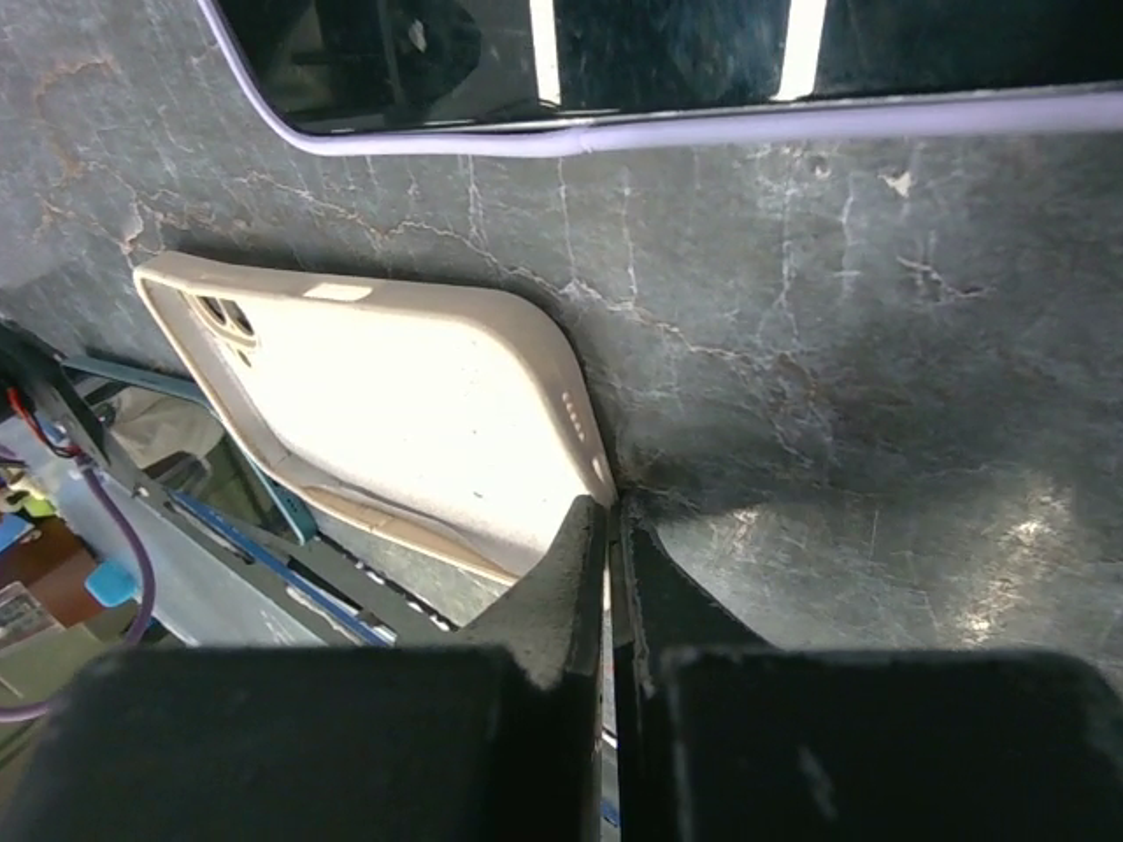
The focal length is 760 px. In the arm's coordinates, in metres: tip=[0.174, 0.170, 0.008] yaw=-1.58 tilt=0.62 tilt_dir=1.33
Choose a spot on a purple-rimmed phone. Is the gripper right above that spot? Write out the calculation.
Purple-rimmed phone: at (376, 78)
Where the gripper would land: (618, 498)
Gap right in the image ≈ -0.032 m
Gap up in the image ≈ 0.079 m
Image right, in the arm's axes = (cos(yaw), sin(yaw)) = (cos(-1.58), sin(-1.58)) = (-0.009, -1.000)
Image up, in the arm's axes = (-sin(yaw), cos(yaw)) = (1.000, -0.009)
Move = gap right × image right + gap up × image up = -0.032 × (-0.009, -1.000) + 0.079 × (1.000, -0.009) = (0.079, 0.031) m
Target = tip + move = (0.174, 0.170) + (0.079, 0.031) = (0.253, 0.201) m
Length of the move = √(0.079² + 0.031²) = 0.085 m
Lined up (within 0.02 m)? 0.085 ≥ 0.02, so no
